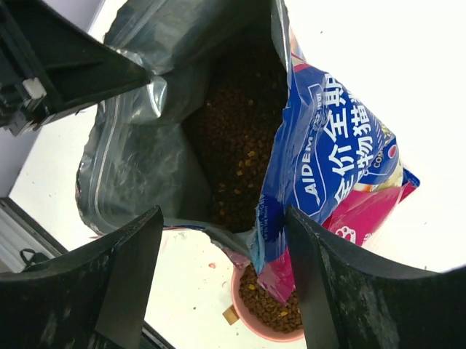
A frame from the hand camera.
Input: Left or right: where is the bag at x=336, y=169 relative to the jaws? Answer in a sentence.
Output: With the gripper as reference, the bag sits to the right.
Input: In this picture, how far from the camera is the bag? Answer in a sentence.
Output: In this image, the depth of the bag is roughly 0.174 m.
